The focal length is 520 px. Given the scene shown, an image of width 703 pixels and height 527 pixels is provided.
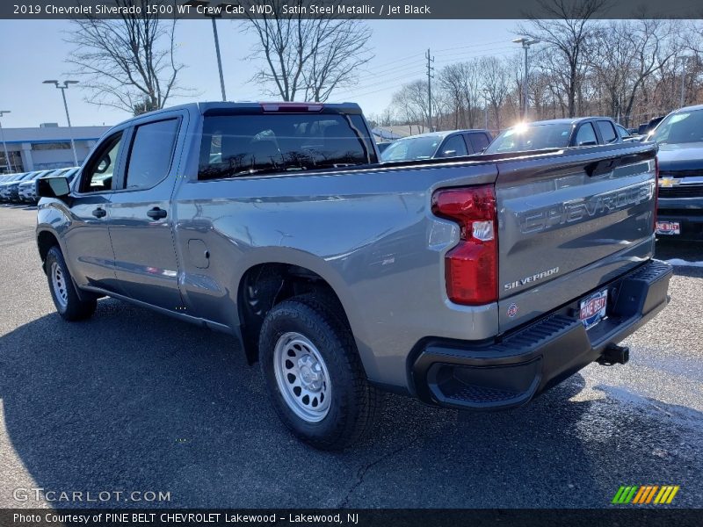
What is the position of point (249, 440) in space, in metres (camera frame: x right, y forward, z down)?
(-0.62, 3.14, 1.07)

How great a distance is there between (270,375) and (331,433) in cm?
57

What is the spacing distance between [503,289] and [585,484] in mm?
1131

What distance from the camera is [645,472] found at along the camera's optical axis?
8.51ft

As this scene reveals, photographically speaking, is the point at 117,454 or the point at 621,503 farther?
the point at 117,454

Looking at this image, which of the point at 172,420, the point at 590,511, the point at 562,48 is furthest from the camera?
the point at 562,48

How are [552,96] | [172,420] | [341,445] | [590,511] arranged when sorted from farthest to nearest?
[552,96] → [172,420] → [341,445] → [590,511]

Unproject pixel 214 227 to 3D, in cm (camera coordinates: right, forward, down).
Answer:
(-85, 325, -23)

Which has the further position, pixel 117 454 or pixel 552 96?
pixel 552 96

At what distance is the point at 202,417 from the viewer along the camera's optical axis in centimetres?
346

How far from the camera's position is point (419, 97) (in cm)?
6450

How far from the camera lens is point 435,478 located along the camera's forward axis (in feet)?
8.77

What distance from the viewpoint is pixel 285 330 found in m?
2.95

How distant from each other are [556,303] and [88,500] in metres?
2.56

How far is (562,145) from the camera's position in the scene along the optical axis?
927 centimetres

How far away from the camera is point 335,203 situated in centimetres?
254

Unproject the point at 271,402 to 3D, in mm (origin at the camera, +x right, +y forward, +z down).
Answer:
(-492, 3232, 861)

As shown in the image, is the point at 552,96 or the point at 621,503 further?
the point at 552,96

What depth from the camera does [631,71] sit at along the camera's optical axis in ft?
139

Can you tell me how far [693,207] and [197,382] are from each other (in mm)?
5920

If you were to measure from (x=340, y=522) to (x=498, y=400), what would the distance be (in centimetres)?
93

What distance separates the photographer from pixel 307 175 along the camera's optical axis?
2.77 m

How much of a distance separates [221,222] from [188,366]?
1668 millimetres
